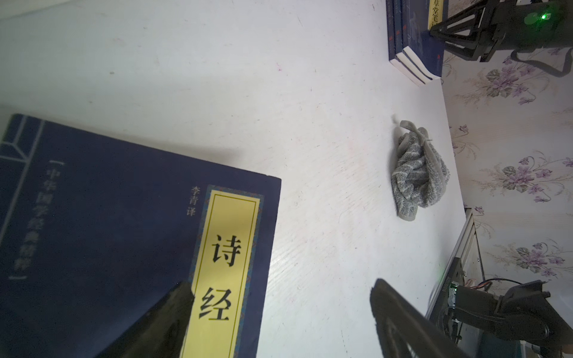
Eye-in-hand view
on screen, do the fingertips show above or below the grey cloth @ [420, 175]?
Below.
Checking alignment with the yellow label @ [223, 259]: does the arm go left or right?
left
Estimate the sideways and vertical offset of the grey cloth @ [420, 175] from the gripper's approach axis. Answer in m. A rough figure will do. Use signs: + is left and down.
-0.20, 0.05
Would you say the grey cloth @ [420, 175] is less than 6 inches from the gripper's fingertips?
No.
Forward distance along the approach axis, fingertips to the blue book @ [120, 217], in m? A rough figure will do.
0.02
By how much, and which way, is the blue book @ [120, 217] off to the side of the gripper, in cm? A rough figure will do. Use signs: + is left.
8
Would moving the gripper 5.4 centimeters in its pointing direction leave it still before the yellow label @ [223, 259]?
No.
